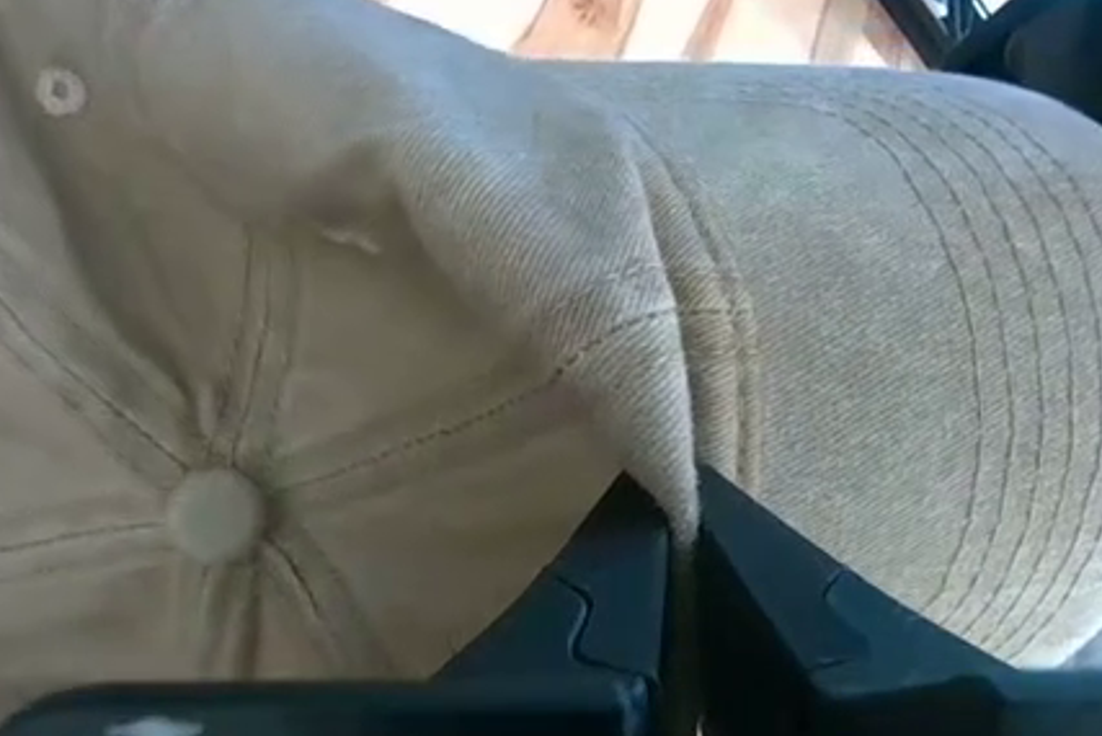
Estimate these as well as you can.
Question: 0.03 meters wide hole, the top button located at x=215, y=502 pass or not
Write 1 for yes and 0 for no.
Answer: 1

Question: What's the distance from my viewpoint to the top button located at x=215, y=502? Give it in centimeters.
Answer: 13.7 centimeters.

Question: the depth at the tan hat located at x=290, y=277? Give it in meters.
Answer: 0.129 meters.

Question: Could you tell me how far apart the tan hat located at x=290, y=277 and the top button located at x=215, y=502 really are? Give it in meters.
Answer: 0.040 meters.

